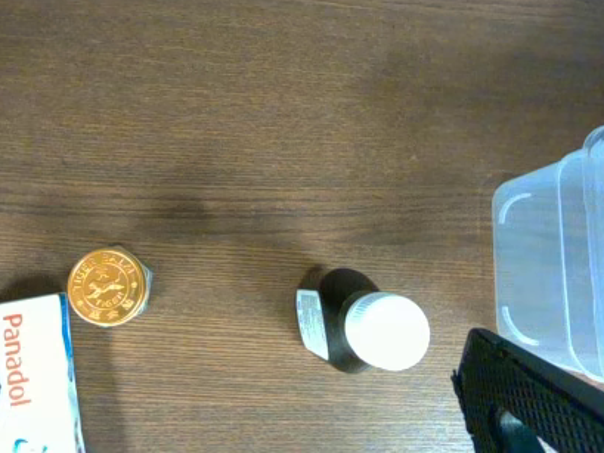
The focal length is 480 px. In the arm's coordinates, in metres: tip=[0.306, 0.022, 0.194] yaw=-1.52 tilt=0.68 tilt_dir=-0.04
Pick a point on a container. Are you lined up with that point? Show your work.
Container: at (600, 216)
Where the gripper would land, going straight down: (205, 314)
Offset right in the image ~ 0.181 m
Offset up in the image ~ 0.049 m
Image right, in the arm's axes = (cos(yaw), sin(yaw)) = (cos(-1.52), sin(-1.52)) = (0.051, -0.999)
Image up, in the arm's axes = (-sin(yaw), cos(yaw)) = (0.999, 0.051)
Move = offset right * image right + offset up * image up = 0.181 * (0.051, -0.999) + 0.049 * (0.999, 0.051) = (0.058, -0.178) m
New position = tip + move = (0.306, 0.022) + (0.058, -0.178) = (0.364, -0.156) m
Distance to move = sqrt(0.058**2 + (-0.178)**2) = 0.187 m
Lined up (within 0.02 m)? 0.187 >= 0.02, so no
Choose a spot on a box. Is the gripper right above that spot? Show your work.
Box: at (25, 326)
Where the gripper would land, going straight down: (205, 314)
Offset right in the image ~ -0.096 m
Offset up in the image ~ -0.006 m
Image right, in the arm's axes = (cos(yaw), sin(yaw)) = (cos(-1.52), sin(-1.52)) = (0.051, -0.999)
Image up, in the arm's axes = (-sin(yaw), cos(yaw)) = (0.999, 0.051)
Move = offset right * image right + offset up * image up = -0.096 * (0.051, -0.999) + (-0.006) * (0.999, 0.051) = (-0.011, 0.096) m
New position = tip + move = (0.306, 0.022) + (-0.011, 0.096) = (0.295, 0.118) m
Distance to move = sqrt((-0.011)**2 + 0.096**2) = 0.097 m
Lined up (within 0.02 m)? 0.097 >= 0.02, so no
